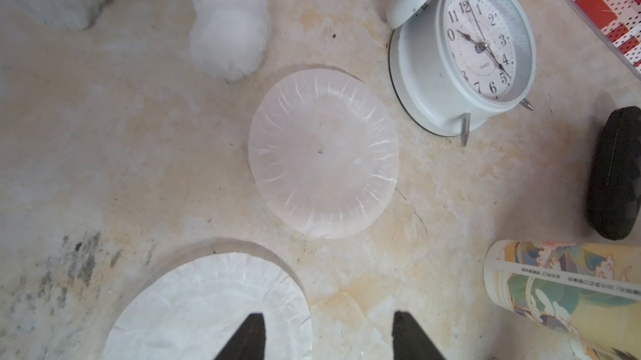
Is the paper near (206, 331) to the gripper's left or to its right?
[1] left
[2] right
[1]
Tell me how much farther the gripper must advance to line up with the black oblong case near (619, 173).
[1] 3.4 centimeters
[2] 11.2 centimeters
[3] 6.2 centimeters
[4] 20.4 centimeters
[4]
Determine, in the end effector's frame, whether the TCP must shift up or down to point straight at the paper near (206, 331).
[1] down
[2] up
[1]
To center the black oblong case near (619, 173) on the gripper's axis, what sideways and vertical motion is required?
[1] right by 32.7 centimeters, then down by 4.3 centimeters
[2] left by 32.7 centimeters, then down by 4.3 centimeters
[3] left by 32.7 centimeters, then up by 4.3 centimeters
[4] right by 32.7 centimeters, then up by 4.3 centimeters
[1]
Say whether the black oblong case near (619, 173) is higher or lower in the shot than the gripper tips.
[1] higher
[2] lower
[1]
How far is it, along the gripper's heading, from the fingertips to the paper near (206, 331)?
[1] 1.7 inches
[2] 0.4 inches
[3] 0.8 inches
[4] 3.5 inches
[1]
